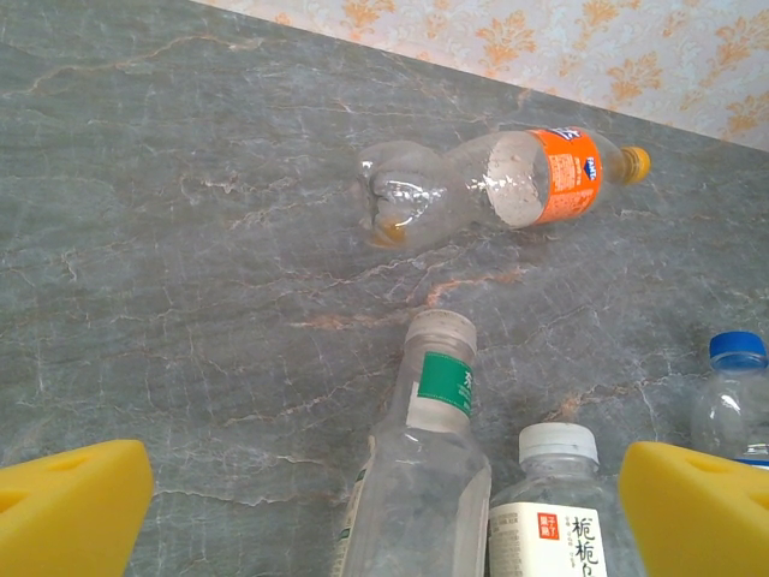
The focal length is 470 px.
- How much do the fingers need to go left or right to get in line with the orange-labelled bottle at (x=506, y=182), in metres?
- 0.080 m to the right.
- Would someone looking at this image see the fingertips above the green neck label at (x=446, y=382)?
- No.
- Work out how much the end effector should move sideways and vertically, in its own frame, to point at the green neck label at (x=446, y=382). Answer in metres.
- 0.031 m to the right and 0.074 m down.
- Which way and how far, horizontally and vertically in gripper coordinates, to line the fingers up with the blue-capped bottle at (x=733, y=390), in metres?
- 0.223 m to the right and 0.116 m down.
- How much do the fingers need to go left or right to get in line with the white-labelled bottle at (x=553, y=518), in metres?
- 0.078 m to the right.
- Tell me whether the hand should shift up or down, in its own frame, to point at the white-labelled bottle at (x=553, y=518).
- Down.
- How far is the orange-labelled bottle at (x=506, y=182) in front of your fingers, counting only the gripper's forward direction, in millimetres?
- 244 mm.
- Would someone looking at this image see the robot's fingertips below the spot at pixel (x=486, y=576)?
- No.
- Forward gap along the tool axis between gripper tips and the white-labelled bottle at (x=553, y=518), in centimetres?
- 8.1 cm.
